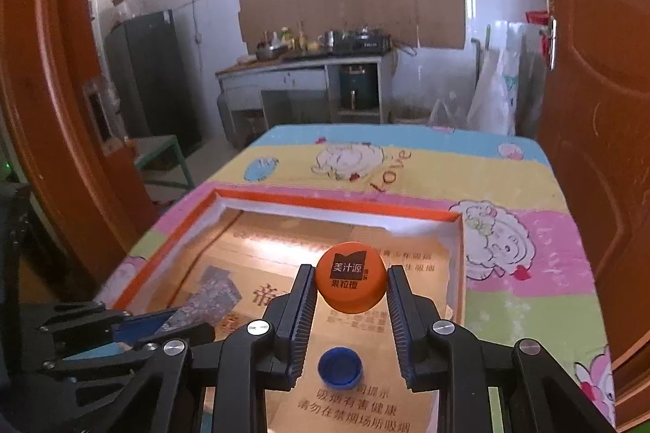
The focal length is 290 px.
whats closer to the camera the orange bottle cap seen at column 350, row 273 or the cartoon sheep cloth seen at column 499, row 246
the orange bottle cap
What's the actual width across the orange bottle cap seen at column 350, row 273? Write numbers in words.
one inch
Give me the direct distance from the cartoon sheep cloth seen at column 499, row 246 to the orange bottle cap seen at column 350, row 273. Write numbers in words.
eight inches
